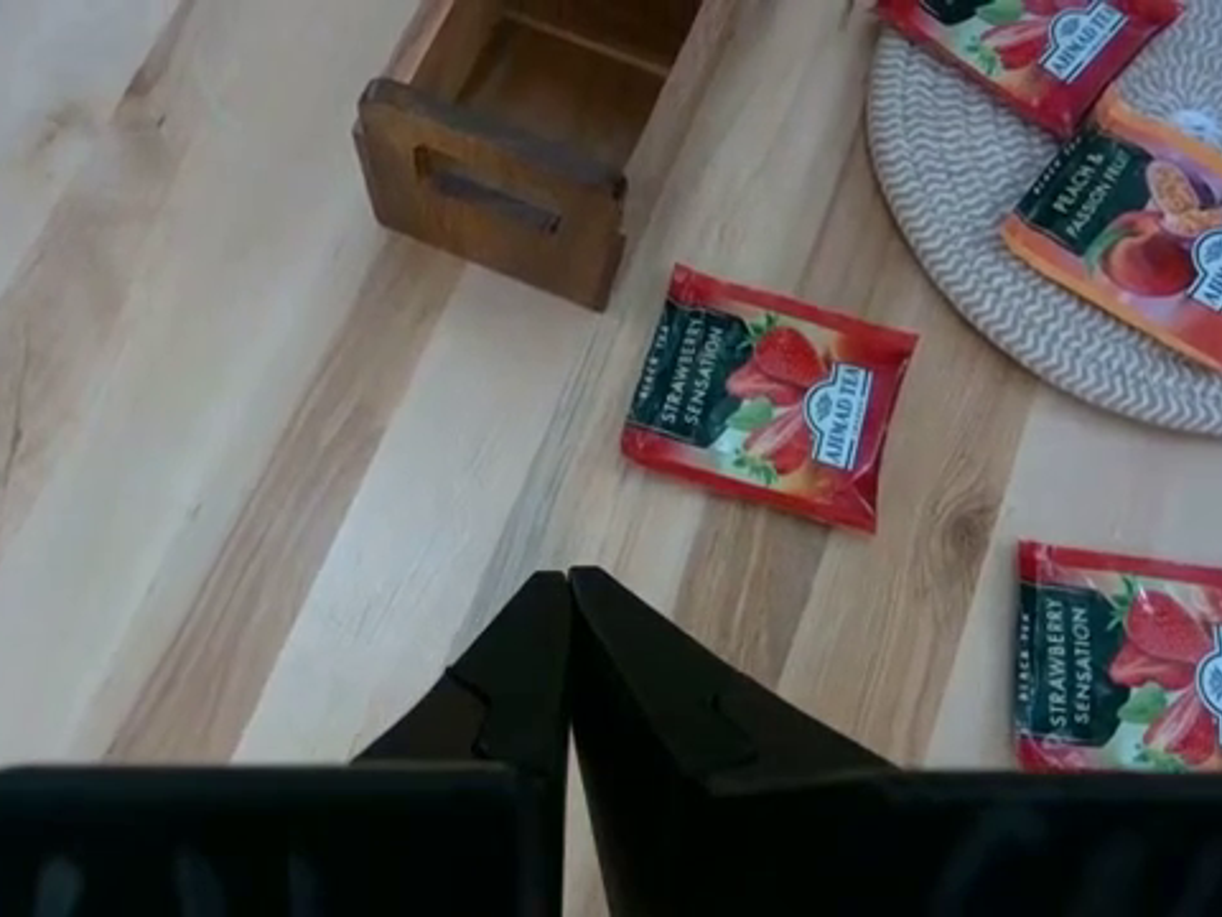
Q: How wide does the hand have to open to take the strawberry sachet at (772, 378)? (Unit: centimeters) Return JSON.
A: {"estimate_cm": 7.2}
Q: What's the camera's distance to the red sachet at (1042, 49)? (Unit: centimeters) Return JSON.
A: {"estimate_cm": 25.7}
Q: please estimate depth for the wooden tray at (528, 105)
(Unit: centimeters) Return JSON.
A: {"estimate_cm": 26.6}
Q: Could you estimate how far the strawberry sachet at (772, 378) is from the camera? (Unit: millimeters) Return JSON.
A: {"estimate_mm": 243}
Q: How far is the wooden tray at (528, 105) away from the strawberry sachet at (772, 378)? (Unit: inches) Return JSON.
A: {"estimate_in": 4.6}
